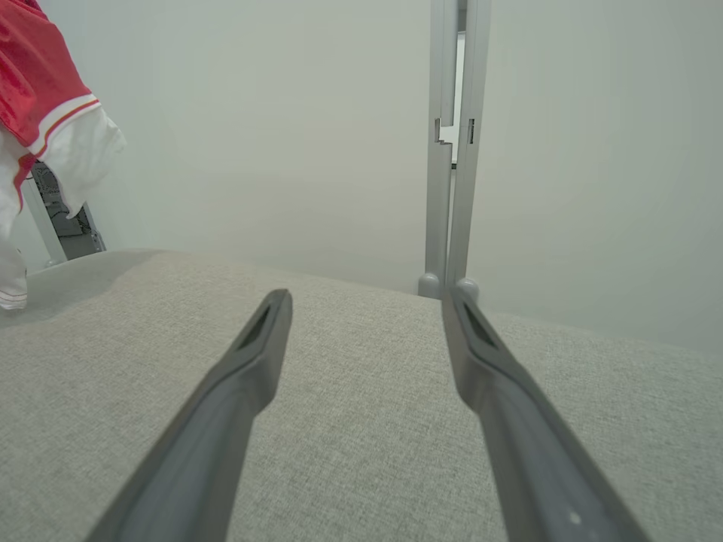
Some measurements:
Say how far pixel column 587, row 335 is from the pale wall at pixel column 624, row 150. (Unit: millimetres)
~326 millimetres.
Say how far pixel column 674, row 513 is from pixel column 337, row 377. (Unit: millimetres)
~178 millimetres.
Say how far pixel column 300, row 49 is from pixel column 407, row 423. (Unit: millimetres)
~617 millimetres.
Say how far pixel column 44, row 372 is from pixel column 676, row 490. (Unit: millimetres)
~389 millimetres.
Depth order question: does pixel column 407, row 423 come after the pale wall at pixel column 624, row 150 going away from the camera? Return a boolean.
False
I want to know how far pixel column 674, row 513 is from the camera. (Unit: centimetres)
~15.7 centimetres.
